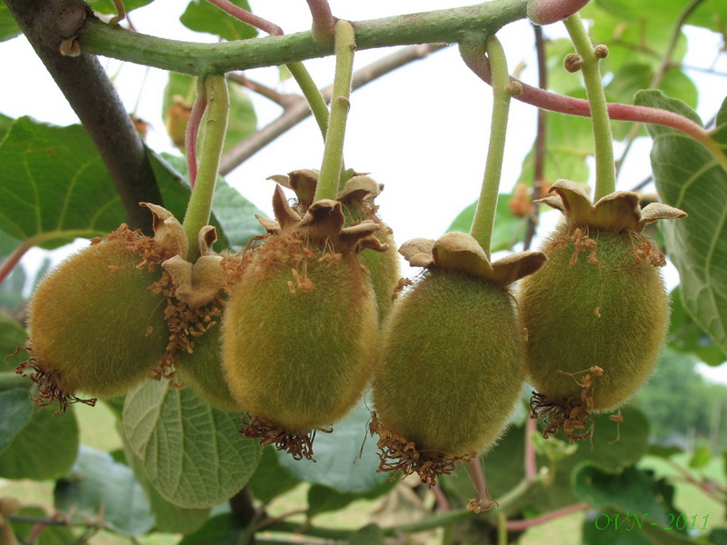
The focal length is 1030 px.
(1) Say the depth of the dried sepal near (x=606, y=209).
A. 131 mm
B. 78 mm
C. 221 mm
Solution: C
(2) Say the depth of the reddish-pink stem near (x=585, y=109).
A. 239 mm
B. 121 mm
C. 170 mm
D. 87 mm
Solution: A
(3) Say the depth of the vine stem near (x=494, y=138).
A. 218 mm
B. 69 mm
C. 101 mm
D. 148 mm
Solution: A
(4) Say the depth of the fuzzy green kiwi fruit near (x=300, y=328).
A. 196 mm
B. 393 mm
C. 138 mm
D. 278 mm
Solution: A
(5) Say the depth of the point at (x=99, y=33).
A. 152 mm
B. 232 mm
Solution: B
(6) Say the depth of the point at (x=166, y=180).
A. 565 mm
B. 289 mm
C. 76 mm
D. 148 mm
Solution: B
